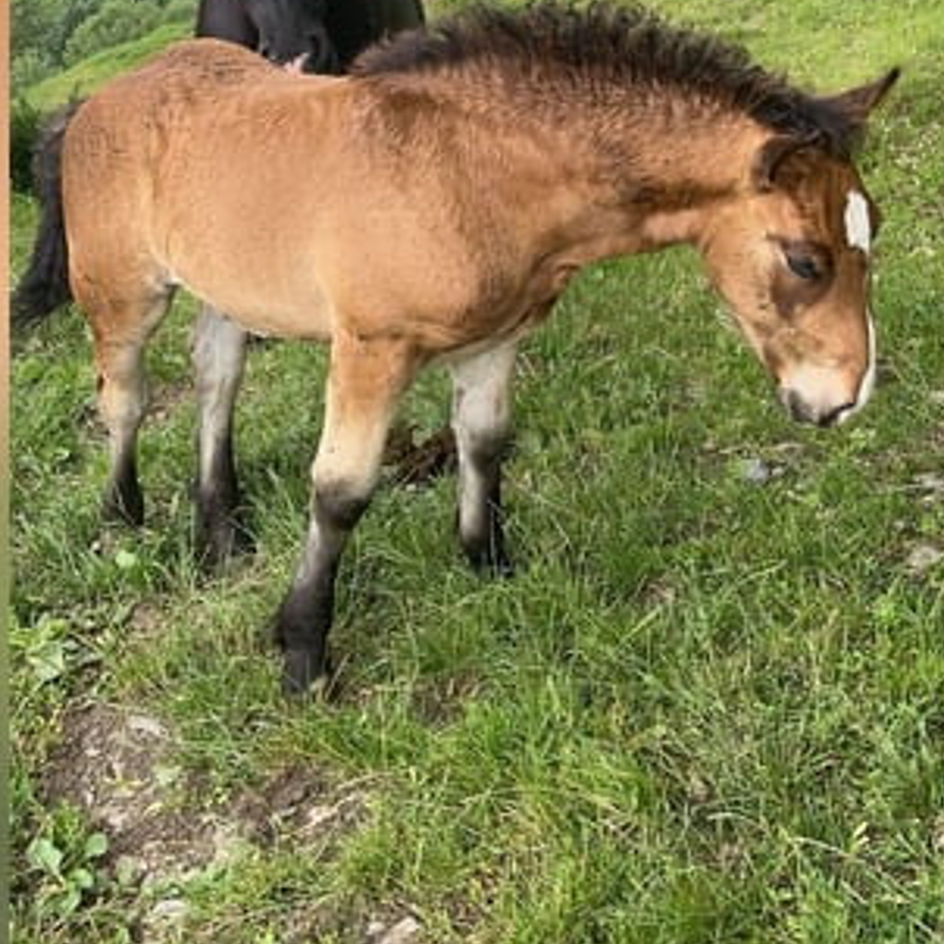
| the point at (561, 661) vs the point at (57, 573) nearer | The point at (561, 661). |
| camera depth of the brown foal @ (448, 239) | 2.38 metres. |
| viewer distance to the point at (679, 67) | 2.39 metres. |
| the point at (179, 142) distance from viewpoint | 2.73 metres. |
